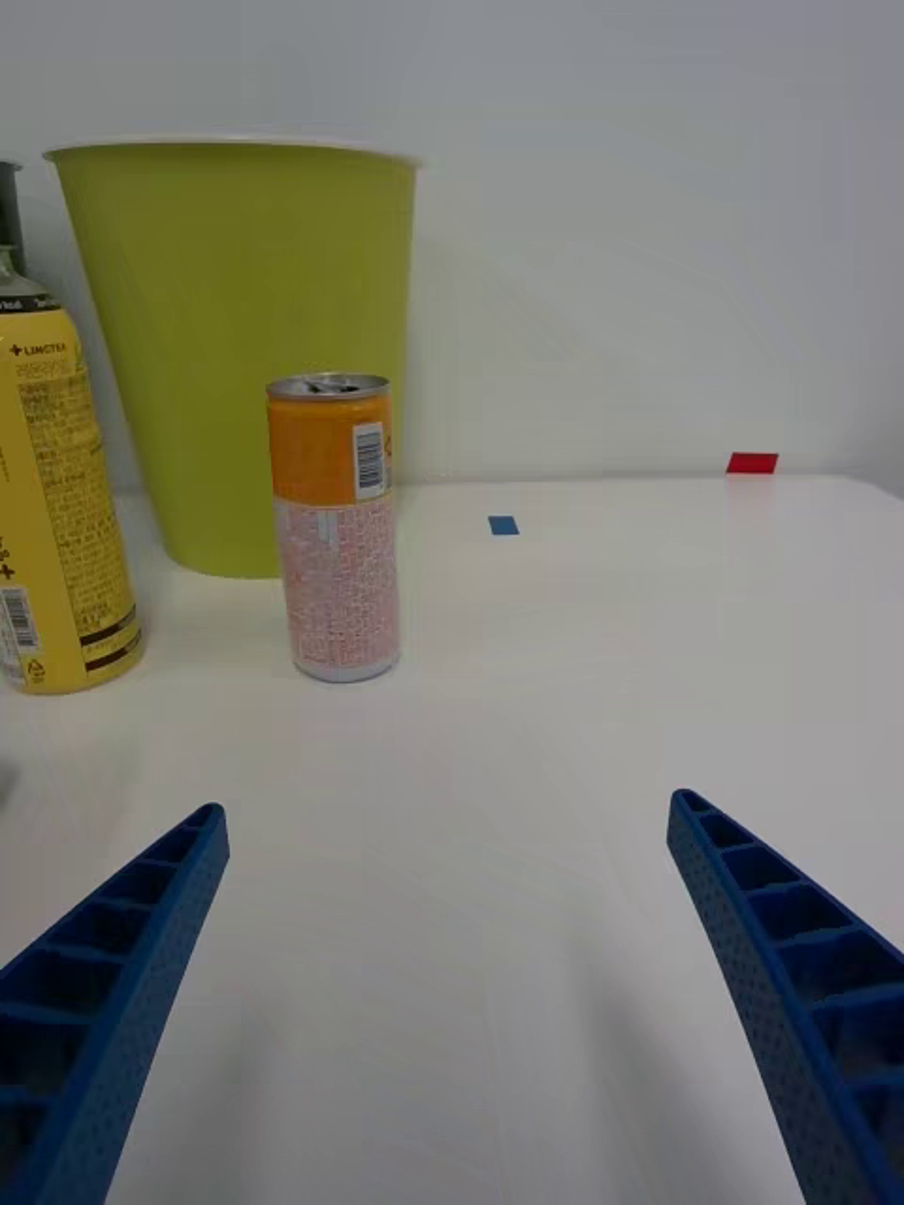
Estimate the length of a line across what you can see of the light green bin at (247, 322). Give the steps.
Physical size: about 22.8 cm
Edges: (231, 144), (231, 577)
Size in pixels = 577 - 144 = 433 px
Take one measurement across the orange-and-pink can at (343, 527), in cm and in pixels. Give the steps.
Physical size: about 5.0 cm
Edges: (276, 530), (392, 525)
Size in pixels = sqrt((392 - 276)^2 + (530 - 525)^2) = 116 px
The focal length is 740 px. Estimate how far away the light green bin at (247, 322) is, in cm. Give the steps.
Distance = focal length * physical size / size in pixels = 740 * 22.8 / 433 = 39.0 cm
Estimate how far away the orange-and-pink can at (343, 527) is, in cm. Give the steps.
Distance = focal length * physical size / size in pixels = 740 * 5.0 / 116 = 31.9 cm
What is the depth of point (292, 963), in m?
0.21
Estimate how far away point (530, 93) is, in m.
0.50
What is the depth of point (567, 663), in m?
0.36
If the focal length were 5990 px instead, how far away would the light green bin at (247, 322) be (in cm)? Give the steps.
Distance = focal length * physical size / size in pixels = 5990 * 22.8 / 433 = 315.4 cm
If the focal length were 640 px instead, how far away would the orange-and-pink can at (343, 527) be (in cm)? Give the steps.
Distance = focal length * physical size / size in pixels = 640 * 5.0 / 116 = 27.6 cm
